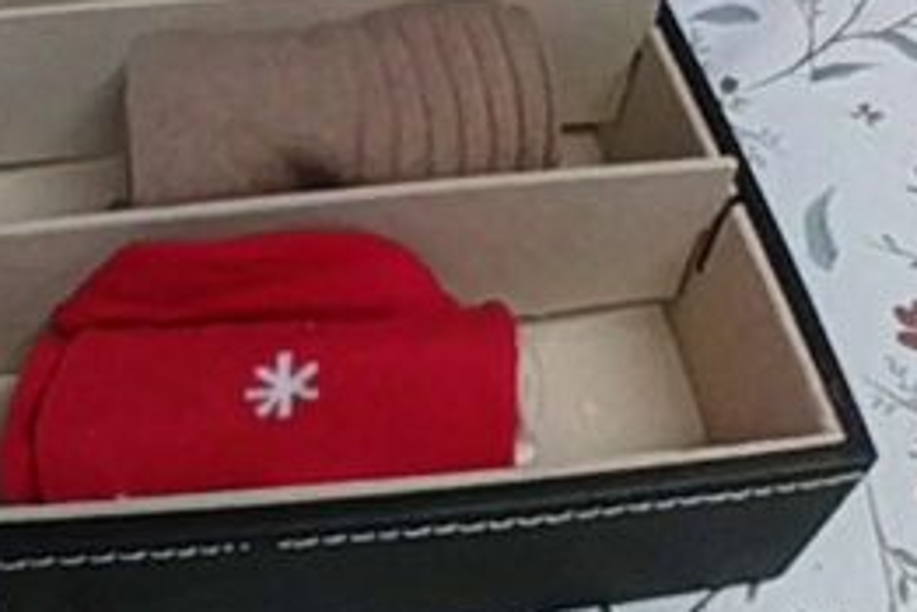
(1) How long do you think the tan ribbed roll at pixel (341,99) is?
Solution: ~85 millimetres
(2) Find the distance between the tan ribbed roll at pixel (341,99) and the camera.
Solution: ~227 millimetres
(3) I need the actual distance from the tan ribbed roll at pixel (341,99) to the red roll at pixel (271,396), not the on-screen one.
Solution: ~63 millimetres
